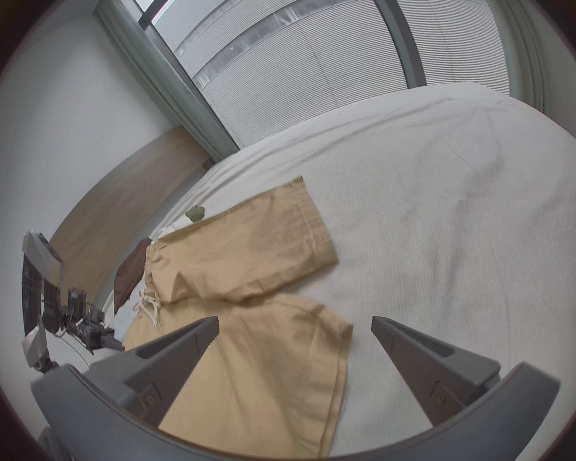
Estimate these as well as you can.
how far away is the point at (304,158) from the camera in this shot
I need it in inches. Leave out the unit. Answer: 16.2
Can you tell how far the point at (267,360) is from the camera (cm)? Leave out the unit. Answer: 11.4
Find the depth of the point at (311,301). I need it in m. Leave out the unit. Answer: 0.130
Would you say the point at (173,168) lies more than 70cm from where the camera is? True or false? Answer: true
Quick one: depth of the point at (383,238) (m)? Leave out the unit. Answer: 0.156
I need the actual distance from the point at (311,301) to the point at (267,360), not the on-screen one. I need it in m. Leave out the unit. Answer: 0.063
